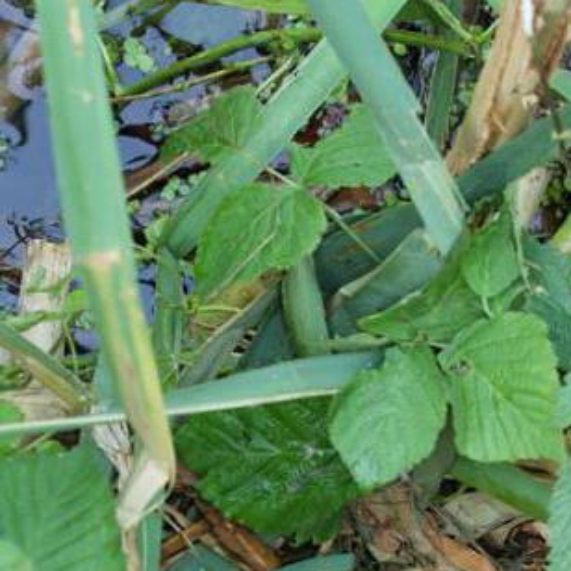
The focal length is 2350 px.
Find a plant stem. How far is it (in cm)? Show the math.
Position in the image: (277, 41)
Edges: (114, 93), (466, 45)
Apparent span = √((466 - 114)² + (93 - 45)²) = 355 px
Real span ≈ 13.6 cm
Distance from the camera = focal length × real span / apparent span = 2350 × 13.6 / 355 = 90.0 cm
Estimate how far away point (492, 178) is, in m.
0.750
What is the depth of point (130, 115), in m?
0.910
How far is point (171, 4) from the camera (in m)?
0.918
